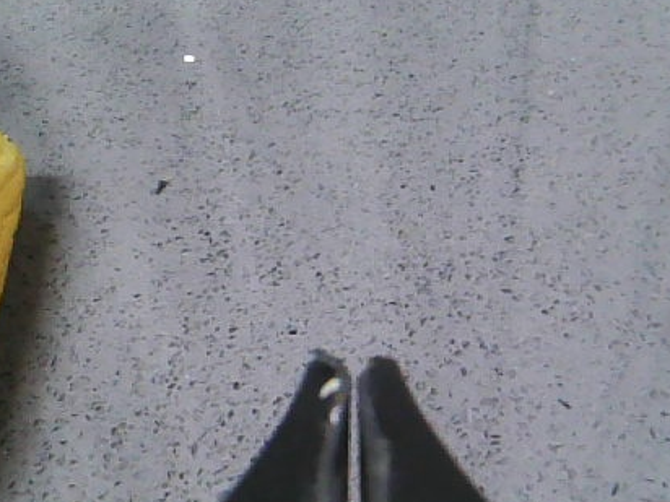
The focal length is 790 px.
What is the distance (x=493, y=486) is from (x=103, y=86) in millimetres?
266

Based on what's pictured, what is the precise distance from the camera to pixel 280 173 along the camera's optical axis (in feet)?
1.084

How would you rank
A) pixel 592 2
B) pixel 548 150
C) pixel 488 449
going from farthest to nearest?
pixel 592 2 > pixel 548 150 > pixel 488 449

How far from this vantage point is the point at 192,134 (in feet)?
1.162

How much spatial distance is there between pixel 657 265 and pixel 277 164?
15.4cm

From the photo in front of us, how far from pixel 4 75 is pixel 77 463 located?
0.235 m

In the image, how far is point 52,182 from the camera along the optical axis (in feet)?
1.108

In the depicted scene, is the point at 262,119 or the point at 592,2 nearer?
the point at 262,119

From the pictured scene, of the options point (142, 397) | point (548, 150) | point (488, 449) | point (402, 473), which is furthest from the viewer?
point (548, 150)

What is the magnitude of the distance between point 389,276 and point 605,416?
0.086 metres

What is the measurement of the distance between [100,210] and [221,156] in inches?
2.15

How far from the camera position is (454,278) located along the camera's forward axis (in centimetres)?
28.2

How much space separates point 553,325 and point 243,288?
0.356 feet

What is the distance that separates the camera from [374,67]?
379mm

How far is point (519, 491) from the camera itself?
8.92 inches

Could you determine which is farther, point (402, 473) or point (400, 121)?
point (400, 121)

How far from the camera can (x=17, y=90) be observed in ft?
1.281

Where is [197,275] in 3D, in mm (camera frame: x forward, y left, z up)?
(294, 50, -9)

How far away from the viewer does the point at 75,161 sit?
0.347 meters

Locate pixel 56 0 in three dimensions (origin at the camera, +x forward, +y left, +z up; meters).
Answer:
(0.452, 0.159, 0.143)

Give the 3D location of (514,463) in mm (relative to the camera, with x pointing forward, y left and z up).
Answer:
(232, -52, -61)

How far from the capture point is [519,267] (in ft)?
0.929
